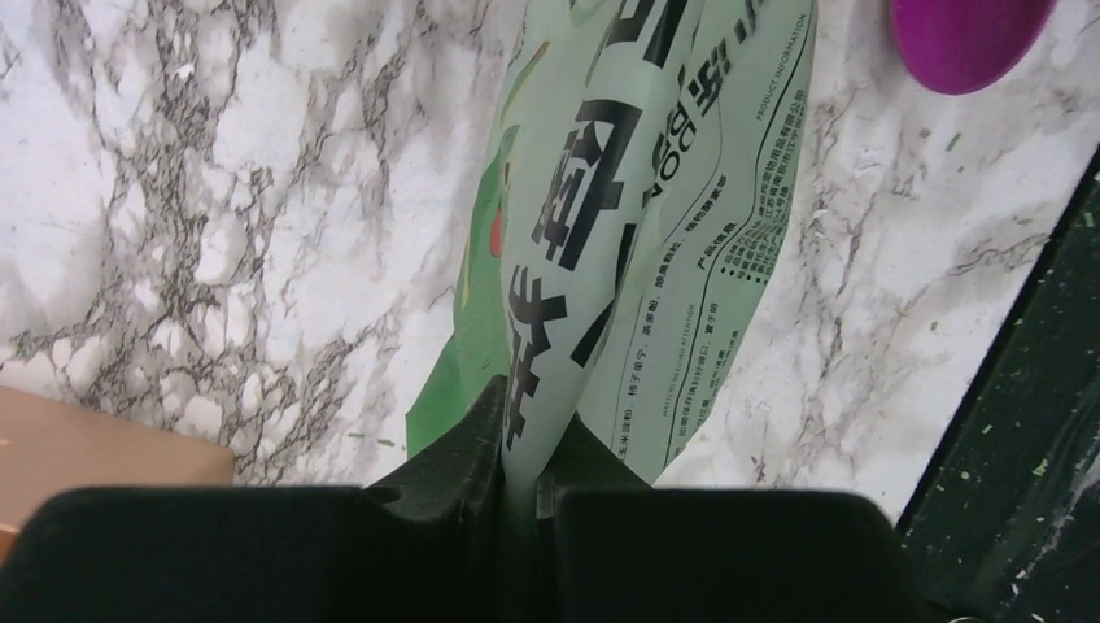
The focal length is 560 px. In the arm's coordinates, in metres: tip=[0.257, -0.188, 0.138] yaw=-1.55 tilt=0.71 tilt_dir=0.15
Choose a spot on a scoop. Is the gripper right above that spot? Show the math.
Scoop: at (964, 38)
Going straight down, the gripper lands at: (567, 313)
Gap right in the picture: about 0.149 m
Gap up in the picture: about 0.111 m
Picture right, in the arm's axes = (cos(yaw), sin(yaw)) = (cos(-1.55), sin(-1.55)) = (0.021, -1.000)
Picture up, in the arm's axes = (-sin(yaw), cos(yaw)) = (1.000, 0.021)
Move = gap right * picture right + gap up * picture up = 0.149 * (0.021, -1.000) + 0.111 * (1.000, 0.021) = (0.114, -0.147) m
Goal = tip + move = (0.257, -0.188) + (0.114, -0.147) = (0.371, -0.335) m
Distance to move = sqrt(0.114^2 + (-0.147)^2) = 0.186 m
Lined up (within 0.02 m)? 0.186 >= 0.02, so no
